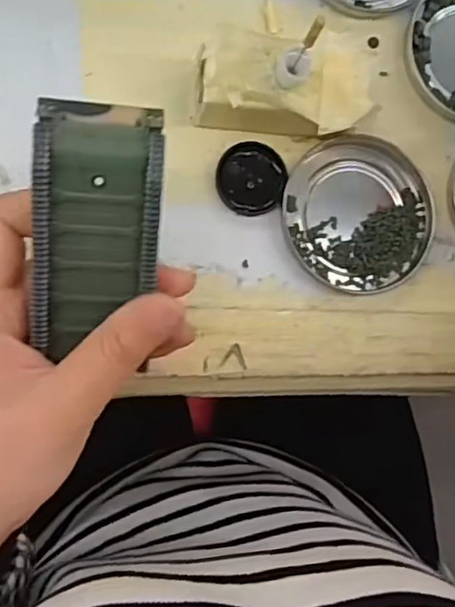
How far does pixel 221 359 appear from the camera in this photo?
296 millimetres

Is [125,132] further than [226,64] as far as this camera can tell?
No

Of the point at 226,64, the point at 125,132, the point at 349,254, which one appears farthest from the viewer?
the point at 349,254

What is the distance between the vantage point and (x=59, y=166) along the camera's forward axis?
0.656 feet

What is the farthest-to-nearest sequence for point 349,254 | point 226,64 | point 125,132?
point 349,254, point 226,64, point 125,132

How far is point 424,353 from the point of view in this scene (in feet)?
1.05

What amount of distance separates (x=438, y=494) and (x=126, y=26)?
1.09 metres

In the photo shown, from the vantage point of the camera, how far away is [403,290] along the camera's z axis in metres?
0.31

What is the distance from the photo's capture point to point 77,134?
198 mm

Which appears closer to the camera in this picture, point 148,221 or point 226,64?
point 148,221

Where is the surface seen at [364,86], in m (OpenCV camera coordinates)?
(0.064, -0.102, 0.284)

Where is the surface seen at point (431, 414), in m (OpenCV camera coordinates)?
(0.394, 0.214, 1.179)

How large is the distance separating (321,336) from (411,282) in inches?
2.21

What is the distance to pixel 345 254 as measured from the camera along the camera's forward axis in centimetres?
31.1

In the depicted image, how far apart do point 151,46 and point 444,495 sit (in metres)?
1.08

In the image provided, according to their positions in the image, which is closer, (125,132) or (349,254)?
(125,132)

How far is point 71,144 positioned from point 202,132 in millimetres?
116

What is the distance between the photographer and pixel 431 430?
1.18 meters

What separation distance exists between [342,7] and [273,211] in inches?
4.61

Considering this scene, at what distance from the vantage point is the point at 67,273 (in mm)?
217

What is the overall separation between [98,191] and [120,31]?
13.0 cm

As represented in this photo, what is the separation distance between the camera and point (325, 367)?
305mm

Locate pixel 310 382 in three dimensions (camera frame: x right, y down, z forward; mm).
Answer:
(42, 39, 306)
